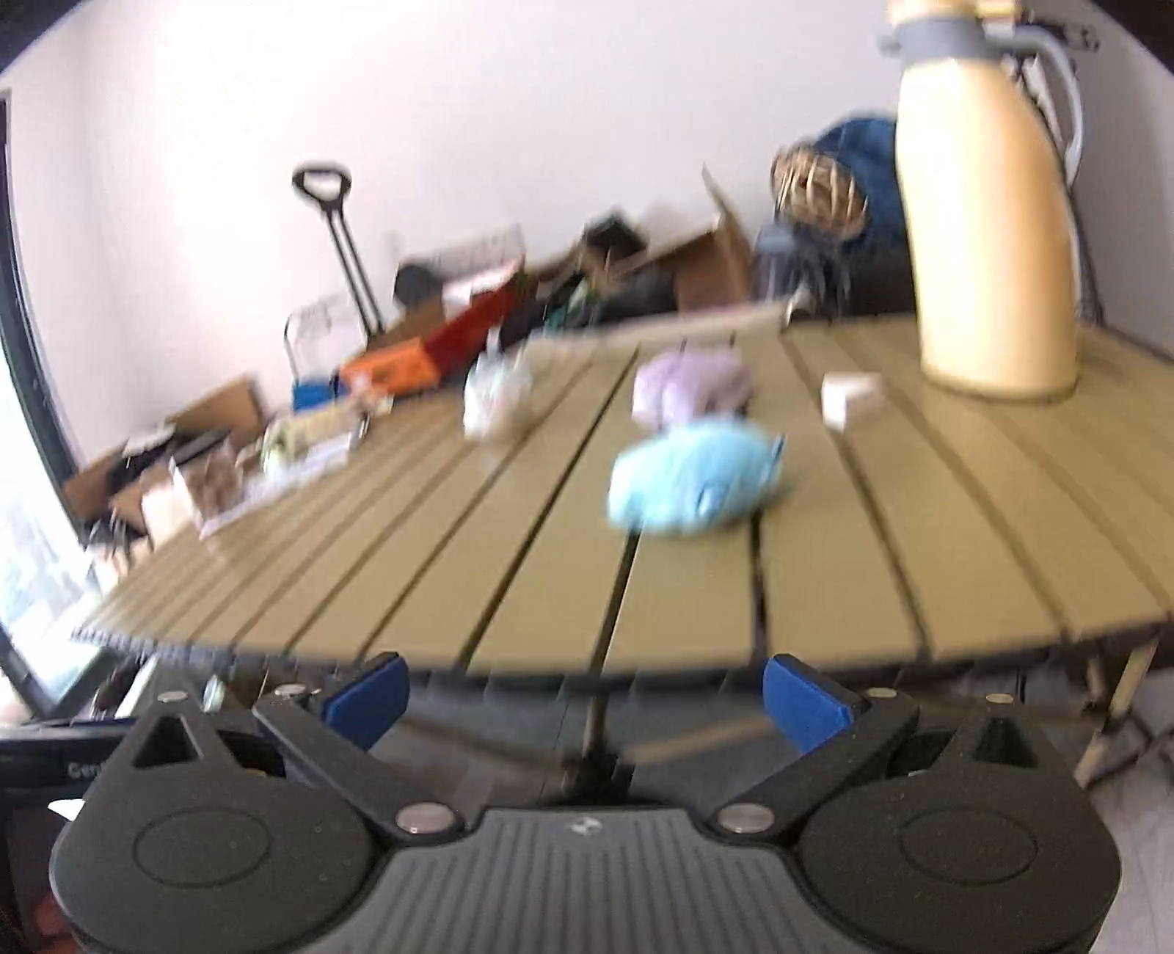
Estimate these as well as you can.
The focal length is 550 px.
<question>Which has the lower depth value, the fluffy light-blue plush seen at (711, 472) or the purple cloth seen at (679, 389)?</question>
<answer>fluffy light-blue plush</answer>
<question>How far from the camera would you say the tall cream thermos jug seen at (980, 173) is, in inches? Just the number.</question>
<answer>9.1</answer>
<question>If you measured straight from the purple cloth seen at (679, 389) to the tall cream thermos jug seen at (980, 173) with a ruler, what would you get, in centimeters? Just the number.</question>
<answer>27.3</answer>
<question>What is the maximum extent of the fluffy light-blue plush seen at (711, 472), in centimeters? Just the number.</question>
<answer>8.3</answer>
